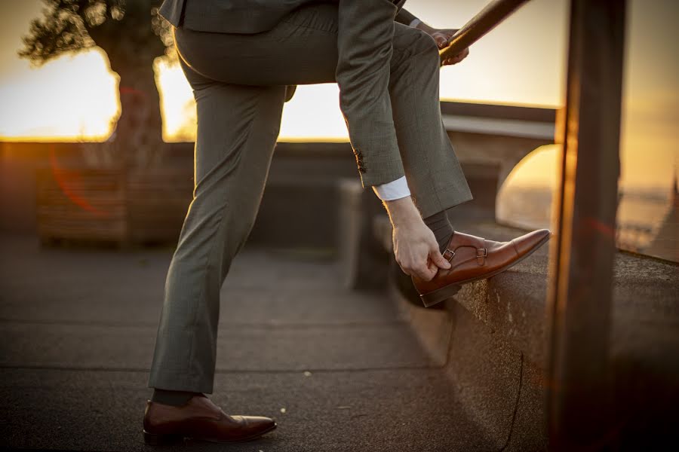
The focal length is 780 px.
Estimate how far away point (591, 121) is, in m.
1.077
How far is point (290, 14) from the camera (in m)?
1.554
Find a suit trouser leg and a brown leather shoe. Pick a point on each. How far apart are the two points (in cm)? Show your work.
Suit trouser leg: at (214, 225), depth ≈ 167.9 cm
Brown leather shoe: at (476, 262), depth ≈ 160.3 cm
Offset in the image plane ≈ 55.9 cm
Depth offset = 167.9 - 160.3 = 7.6 cm
Total distance = √(offset in the image plane² + depth offset²) = √(55.9² + 7.6²) = 56.4 cm
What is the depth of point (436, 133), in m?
1.637
